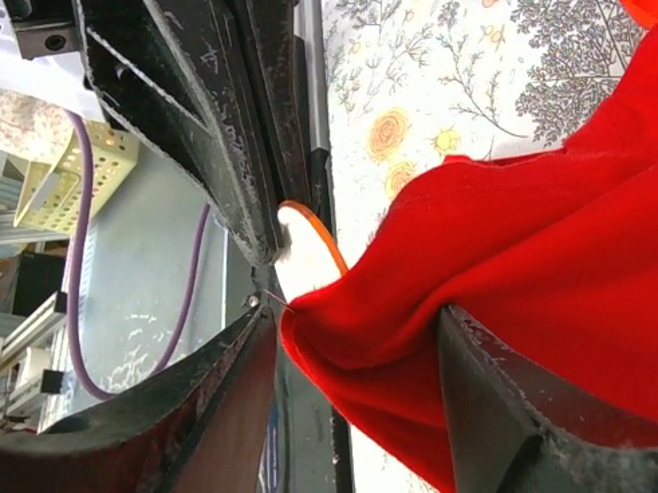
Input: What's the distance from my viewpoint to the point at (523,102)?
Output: Roughly 304 millimetres.
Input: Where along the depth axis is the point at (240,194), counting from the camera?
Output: Around 149 millimetres.
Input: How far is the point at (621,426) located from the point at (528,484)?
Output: About 13 millimetres apart.
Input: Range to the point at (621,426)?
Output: 67 millimetres or so.
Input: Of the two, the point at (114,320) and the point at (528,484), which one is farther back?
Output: Looks like the point at (114,320).
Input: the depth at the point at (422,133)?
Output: Depth: 359 millimetres.
